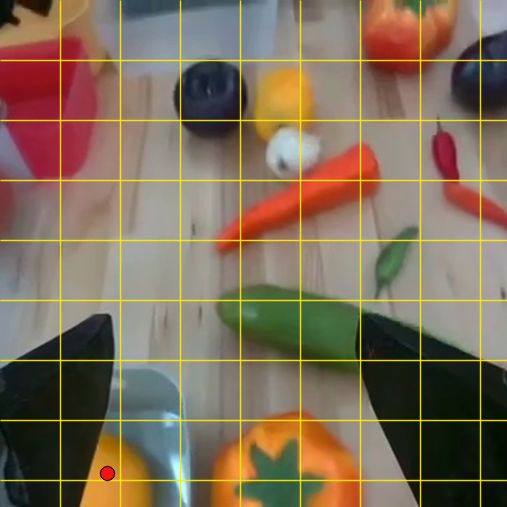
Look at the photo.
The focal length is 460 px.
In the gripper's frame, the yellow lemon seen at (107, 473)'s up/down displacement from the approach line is 141 millimeters down.
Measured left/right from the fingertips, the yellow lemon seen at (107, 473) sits 57 millimeters left.
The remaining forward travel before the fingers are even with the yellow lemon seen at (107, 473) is 97 millimeters.
